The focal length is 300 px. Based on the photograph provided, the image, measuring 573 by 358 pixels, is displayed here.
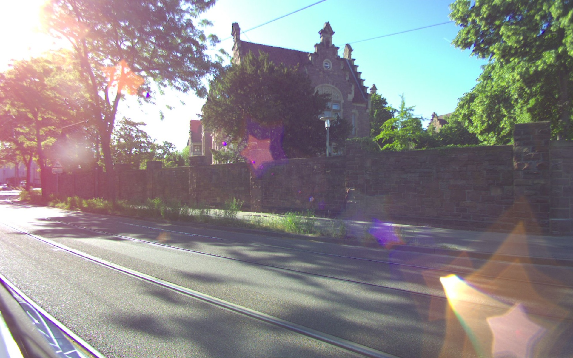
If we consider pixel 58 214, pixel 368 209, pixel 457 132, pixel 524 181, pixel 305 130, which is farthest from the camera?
pixel 457 132

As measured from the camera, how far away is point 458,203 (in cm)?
855

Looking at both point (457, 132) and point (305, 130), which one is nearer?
point (305, 130)

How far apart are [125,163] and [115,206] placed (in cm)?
1124

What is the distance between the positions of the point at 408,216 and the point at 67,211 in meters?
18.3

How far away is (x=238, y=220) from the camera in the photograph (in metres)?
10.4

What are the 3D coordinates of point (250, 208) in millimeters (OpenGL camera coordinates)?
(-1455, -1371, -13583)

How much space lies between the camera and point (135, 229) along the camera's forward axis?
1022 centimetres

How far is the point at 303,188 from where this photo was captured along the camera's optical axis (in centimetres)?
1189

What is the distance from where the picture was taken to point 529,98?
47.8ft

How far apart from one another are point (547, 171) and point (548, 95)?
10.4 m

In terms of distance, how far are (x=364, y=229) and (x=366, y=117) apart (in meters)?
31.8

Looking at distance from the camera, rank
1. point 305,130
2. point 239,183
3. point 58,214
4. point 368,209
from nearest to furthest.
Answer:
point 368,209 < point 239,183 < point 58,214 < point 305,130

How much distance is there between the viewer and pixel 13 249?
22.9 feet

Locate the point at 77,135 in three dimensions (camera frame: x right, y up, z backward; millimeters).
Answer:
(-25025, 5049, -36389)

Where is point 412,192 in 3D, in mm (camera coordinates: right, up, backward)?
(4083, -441, -9318)

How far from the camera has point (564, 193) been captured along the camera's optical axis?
7.19 m

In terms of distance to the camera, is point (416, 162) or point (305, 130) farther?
point (305, 130)

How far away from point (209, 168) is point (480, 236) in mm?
12151

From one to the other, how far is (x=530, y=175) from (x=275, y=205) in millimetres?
8485

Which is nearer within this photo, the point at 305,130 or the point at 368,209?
the point at 368,209

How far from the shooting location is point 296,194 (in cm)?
1212

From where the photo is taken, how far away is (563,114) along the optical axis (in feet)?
46.1
